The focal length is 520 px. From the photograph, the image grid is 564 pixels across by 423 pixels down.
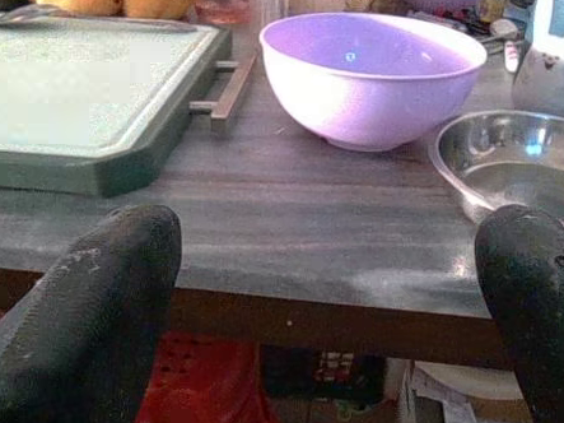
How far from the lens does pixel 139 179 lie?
28.2 centimetres

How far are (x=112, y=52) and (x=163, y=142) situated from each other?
16.1cm

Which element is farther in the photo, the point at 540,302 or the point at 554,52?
the point at 554,52

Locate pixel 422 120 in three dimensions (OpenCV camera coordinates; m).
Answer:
(0.081, -0.052, 0.290)

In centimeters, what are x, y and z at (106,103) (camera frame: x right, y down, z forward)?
(-11.3, -6.9, 33.1)

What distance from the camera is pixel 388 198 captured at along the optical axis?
284 mm

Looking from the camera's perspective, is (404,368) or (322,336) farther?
(404,368)

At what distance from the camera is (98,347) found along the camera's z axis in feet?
0.210

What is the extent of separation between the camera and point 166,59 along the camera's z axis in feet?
1.344

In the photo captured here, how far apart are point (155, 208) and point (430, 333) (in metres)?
0.183

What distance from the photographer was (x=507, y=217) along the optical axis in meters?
0.092

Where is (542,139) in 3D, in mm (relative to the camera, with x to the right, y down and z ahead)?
(162, -45, 311)

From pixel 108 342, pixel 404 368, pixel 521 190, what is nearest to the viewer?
pixel 108 342

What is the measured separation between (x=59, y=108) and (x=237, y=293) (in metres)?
0.175

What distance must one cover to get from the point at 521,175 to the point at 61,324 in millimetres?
291

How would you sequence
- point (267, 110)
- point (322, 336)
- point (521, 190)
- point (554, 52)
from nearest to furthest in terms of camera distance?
point (322, 336), point (521, 190), point (554, 52), point (267, 110)

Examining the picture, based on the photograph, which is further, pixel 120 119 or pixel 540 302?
pixel 120 119

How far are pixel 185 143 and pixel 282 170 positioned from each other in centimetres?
7.0

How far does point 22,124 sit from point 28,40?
184mm

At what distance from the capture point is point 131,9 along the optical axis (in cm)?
51.7

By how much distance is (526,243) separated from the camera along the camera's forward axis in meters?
0.082

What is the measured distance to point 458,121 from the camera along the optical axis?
0.300 metres

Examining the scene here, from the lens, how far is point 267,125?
0.358 metres
